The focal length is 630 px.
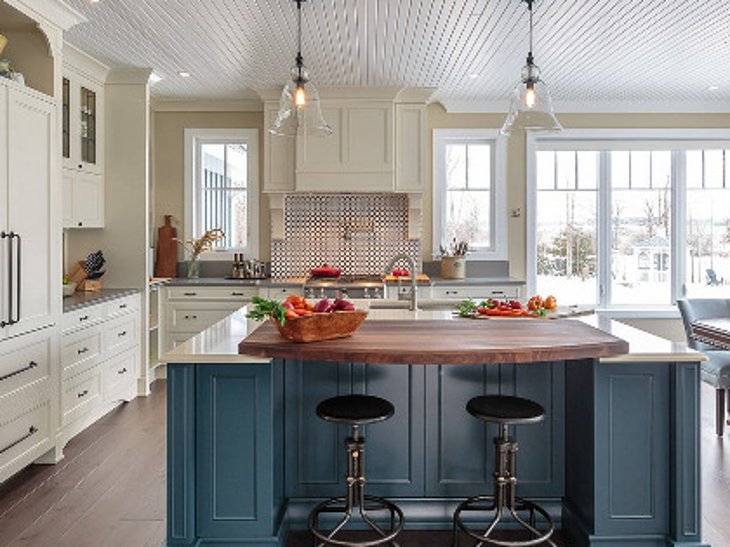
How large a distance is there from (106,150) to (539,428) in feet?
13.5

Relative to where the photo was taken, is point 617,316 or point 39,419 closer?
point 39,419

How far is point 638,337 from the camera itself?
9.06ft

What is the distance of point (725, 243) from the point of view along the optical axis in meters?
6.33

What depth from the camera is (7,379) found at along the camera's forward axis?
10.9 feet

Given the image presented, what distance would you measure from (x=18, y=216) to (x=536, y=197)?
462 centimetres

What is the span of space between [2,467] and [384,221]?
388 centimetres

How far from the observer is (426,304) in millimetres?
4267

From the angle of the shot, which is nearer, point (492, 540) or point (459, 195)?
point (492, 540)

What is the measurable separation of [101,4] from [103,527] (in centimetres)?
287

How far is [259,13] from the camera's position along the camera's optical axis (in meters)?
3.85

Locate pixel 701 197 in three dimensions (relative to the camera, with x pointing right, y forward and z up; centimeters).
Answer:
(344, 630, 78)

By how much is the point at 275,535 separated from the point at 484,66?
3.86m

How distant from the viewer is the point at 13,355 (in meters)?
3.35

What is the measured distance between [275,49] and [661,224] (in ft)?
13.9

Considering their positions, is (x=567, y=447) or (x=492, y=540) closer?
(x=492, y=540)

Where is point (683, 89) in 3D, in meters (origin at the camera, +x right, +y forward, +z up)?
(2.97, 5.71, 1.71)

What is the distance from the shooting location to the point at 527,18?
12.7 ft

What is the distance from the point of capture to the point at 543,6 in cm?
365

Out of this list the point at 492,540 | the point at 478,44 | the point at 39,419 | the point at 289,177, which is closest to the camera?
the point at 492,540

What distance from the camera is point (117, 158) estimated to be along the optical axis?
5247 millimetres

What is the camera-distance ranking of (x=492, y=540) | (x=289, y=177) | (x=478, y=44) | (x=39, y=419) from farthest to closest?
(x=289, y=177) > (x=478, y=44) > (x=39, y=419) > (x=492, y=540)

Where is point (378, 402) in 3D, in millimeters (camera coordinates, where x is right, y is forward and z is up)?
(56, 2559, -513)
